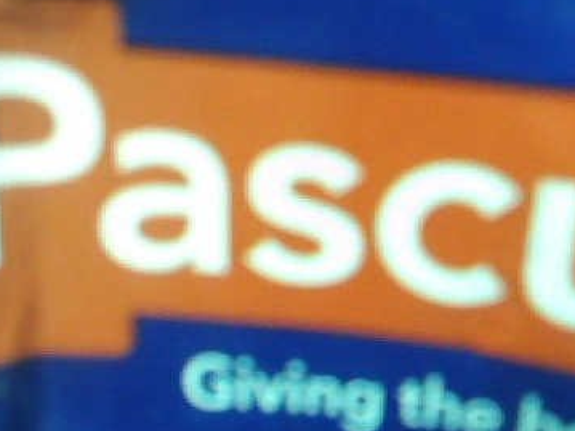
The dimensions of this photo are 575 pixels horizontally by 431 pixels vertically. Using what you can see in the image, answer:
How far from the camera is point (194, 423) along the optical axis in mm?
73

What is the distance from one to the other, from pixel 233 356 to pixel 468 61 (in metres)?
0.032

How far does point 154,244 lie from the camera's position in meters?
0.065

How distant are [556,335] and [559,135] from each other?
0.016 metres

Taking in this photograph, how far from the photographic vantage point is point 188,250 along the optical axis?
0.214 feet

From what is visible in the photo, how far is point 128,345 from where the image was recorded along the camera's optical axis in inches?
2.68

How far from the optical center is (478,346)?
62 mm

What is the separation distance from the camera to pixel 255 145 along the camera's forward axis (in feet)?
0.222

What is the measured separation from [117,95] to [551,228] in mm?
35

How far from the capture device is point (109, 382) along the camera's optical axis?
0.068 m

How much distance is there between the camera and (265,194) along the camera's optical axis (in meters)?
0.065

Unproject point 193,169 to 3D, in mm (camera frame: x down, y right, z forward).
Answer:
(-4, -8, 64)

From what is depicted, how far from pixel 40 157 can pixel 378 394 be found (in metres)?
0.031

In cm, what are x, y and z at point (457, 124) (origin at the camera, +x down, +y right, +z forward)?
(-0.8, 1.4, 6.5)

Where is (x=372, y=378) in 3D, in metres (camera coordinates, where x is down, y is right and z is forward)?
(0.013, 0.007, 0.063)

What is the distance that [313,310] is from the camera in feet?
0.205
